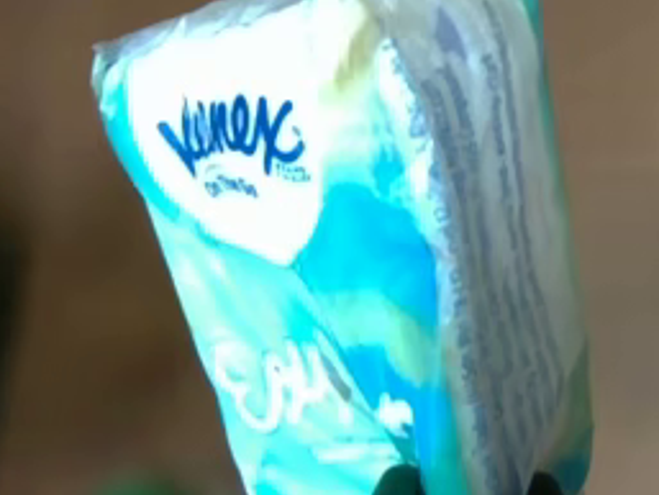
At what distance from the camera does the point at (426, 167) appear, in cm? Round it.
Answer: 7 cm or so.
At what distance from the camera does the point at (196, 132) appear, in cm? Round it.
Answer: 8 cm or so.
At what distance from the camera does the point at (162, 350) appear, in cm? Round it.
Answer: 49 cm or so.
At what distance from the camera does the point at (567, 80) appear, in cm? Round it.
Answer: 35 cm or so.
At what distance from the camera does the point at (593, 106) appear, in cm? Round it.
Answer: 34 cm or so.
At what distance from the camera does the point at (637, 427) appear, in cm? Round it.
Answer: 32 cm or so.
